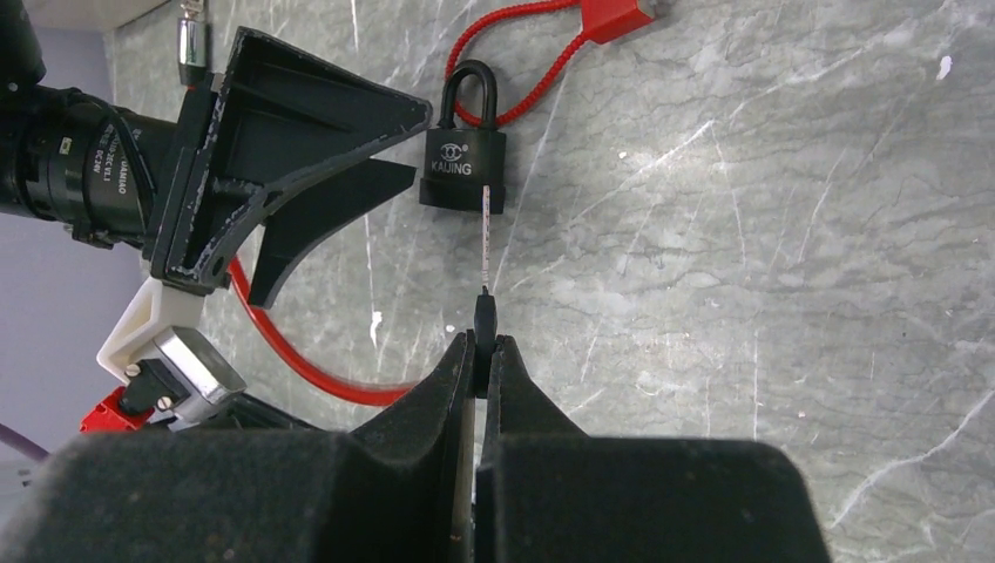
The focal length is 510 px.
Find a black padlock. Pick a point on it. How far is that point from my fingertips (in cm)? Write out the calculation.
Where the fingertips would meet: pixel (486, 343), depth ~ 14.9 cm
Black padlock: pixel (465, 151), depth ~ 29.9 cm
Ahead = object depth - fingertip depth = 29.9 - 14.9 = 15.0 cm
Right of the fingertips ~ -1.9 cm
Down from the fingertips ~ -9.3 cm
Total distance = sqrt(ahead**2 + right**2 + down**2) = sqrt(15.0**2 + (-1.9)**2 + (-9.3)**2) = 17.8 cm
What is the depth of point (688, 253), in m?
0.256
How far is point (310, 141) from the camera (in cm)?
21.1
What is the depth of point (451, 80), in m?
0.312
